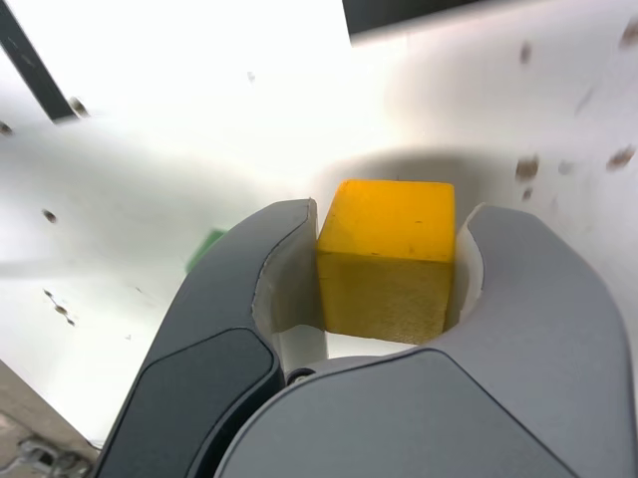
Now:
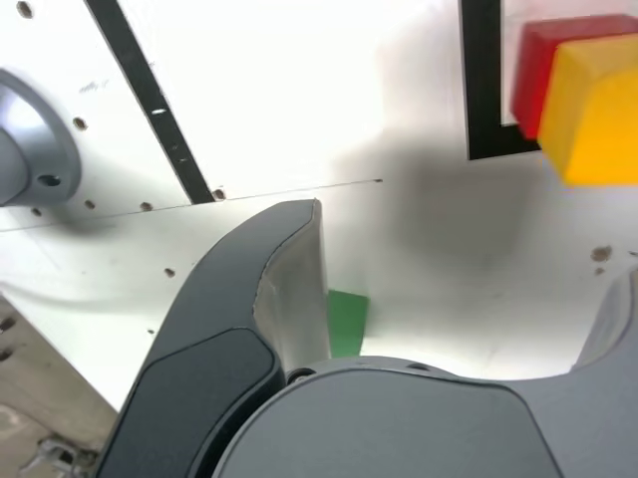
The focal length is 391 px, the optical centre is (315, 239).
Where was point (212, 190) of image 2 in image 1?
[70, 102]
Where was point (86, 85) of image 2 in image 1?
out of view
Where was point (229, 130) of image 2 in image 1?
[69, 16]
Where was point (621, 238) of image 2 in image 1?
[545, 147]
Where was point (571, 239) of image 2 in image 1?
[486, 151]
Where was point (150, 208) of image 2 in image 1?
[9, 132]
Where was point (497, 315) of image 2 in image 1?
hidden
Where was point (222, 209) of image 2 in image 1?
[87, 129]
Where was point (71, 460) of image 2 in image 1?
[51, 462]
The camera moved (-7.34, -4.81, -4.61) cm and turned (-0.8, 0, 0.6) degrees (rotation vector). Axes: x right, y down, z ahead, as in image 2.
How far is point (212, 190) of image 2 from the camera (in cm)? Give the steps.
Same point in image 1: (70, 102)
Lens distortion: small
Corrected for the turn = (70, 102) rotated by (0.8, 0, -0.6) degrees = (67, 98)
Shift in x = 67 − 212 = -145 px
Pixels from centre = 67 − 315 = -248 px
Depth = (focal length × move right − pixels from centre × move ahead) / shift = (391 × (-7.34) − (-248) × (-4.61)) / (-145) = (-2869.94 − 1143.28) / (-145) = -4013.22 / (-145) = 27.7 cm
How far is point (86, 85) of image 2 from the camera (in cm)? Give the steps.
Same point in image 1: out of view, so can't triangulate
Depth by eye ≈ 24.2 cm
